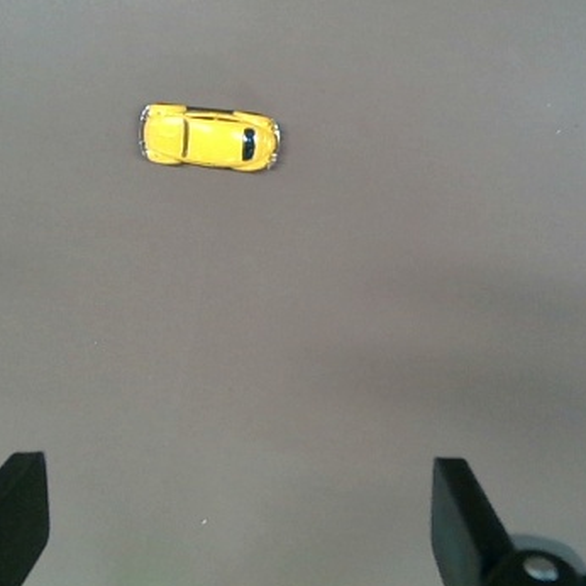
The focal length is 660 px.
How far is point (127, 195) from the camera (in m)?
0.556
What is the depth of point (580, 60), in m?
0.524
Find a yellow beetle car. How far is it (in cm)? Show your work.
Location: (195, 136)
Edge pixels: (141, 132), (278, 142)
Apparent span = √((278 - 141)² + (142 - 132)²) = 137 px
True span ≈ 10.9 cm
Distance = focal length · true span / apparent span = 660 · 10.9 / 137 = 52.5 cm
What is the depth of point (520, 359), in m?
0.582
